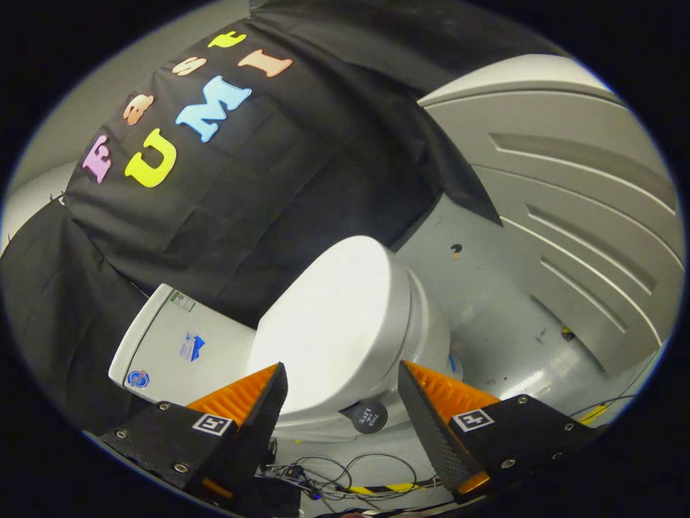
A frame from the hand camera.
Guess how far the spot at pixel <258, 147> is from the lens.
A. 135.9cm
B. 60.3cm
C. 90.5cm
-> C
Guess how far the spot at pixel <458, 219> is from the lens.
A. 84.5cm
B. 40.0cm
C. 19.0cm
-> A
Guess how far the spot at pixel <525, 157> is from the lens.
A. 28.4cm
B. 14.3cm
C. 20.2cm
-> B
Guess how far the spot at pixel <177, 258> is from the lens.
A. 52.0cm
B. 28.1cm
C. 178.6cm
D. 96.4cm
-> D
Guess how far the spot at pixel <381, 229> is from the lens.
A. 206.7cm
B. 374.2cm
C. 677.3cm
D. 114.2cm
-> D
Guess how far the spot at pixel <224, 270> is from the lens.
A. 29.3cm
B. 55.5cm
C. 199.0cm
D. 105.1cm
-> D
